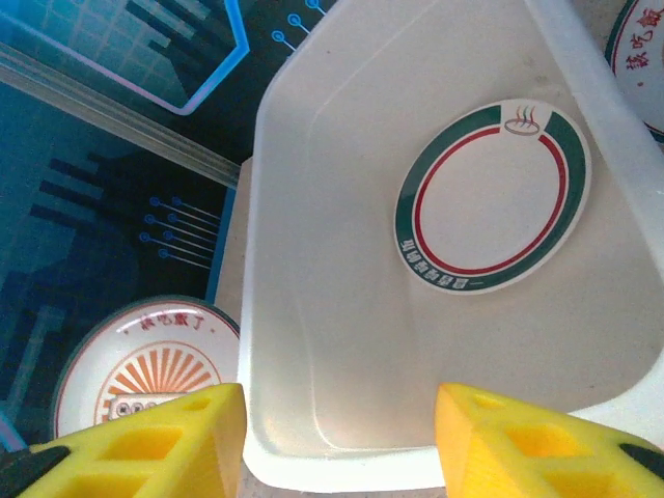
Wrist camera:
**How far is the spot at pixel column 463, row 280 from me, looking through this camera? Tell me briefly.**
Estimated at 0.346 m.

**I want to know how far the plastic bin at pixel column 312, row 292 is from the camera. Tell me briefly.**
0.314 m from the camera.

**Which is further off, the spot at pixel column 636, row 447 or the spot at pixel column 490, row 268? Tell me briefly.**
The spot at pixel column 490, row 268.

